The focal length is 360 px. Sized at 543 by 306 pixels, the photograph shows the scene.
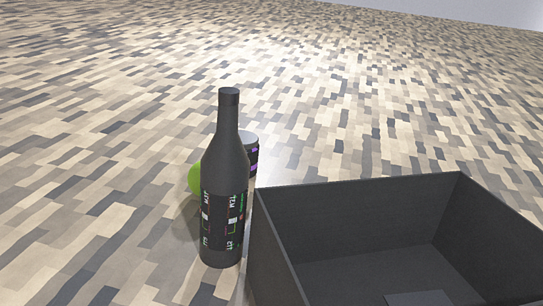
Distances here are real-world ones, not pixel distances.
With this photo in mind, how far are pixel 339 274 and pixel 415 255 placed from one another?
0.547 ft

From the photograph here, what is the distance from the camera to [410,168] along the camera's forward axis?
99.2 cm

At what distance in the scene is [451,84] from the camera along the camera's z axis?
1788 millimetres

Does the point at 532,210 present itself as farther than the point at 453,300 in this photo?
Yes

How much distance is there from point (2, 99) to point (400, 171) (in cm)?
119.0

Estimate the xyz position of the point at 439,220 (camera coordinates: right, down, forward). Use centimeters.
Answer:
(31.9, 12.9, 69.4)

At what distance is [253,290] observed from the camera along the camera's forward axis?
1.866 ft

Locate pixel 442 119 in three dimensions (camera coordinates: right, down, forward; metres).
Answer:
(0.632, -0.125, 1.351)

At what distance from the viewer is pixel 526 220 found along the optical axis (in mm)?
533

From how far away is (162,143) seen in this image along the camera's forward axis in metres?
0.970

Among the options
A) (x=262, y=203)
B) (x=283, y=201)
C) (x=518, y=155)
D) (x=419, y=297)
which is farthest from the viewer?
(x=518, y=155)

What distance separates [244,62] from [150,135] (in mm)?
871

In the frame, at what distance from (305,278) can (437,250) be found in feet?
0.926

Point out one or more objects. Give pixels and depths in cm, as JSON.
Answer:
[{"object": "bottle", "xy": [223, 187], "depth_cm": 53.5}]

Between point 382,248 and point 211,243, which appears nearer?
point 211,243

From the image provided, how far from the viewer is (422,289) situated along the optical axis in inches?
24.22

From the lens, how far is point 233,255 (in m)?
0.609

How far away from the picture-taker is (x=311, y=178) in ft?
2.940
